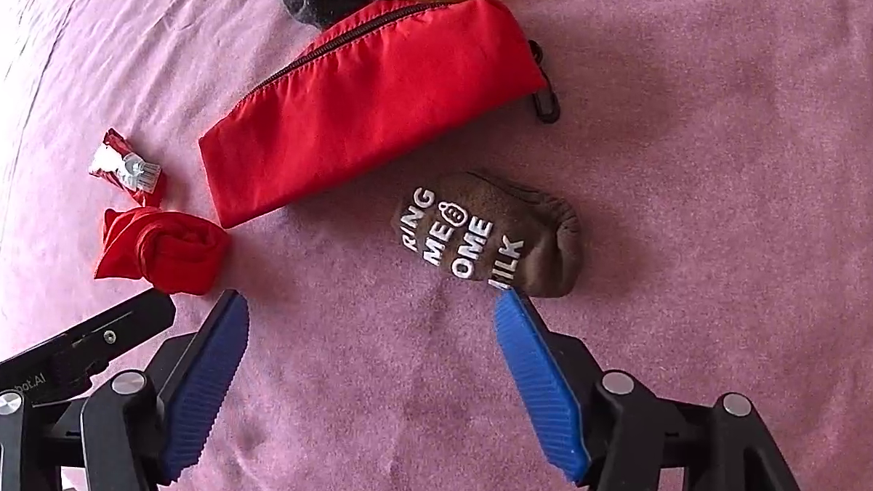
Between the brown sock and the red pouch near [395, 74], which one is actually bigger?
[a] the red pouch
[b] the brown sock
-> a
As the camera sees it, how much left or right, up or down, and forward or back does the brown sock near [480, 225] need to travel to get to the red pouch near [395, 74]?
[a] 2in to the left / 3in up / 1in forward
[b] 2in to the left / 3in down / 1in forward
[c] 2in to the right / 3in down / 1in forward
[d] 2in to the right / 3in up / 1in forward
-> a
